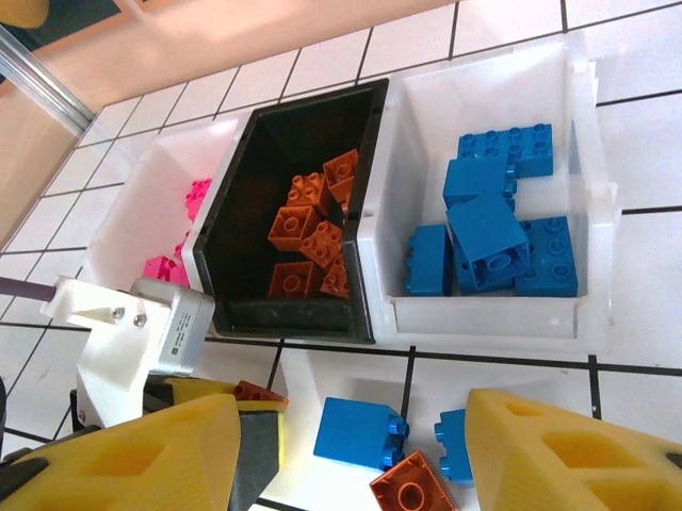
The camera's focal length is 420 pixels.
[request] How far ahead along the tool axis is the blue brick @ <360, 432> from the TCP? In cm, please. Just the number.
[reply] 9
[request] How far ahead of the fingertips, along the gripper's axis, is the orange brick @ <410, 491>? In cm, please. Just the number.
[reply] 7
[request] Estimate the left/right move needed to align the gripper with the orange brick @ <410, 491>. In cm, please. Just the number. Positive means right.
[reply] 3
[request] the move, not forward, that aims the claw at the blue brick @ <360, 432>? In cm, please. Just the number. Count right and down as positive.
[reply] [1, 11]
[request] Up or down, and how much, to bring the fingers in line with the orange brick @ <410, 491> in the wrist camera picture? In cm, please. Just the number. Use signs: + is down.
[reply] 12
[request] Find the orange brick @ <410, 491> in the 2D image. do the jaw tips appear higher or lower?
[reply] higher
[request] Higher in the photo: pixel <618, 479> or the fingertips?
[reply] the fingertips
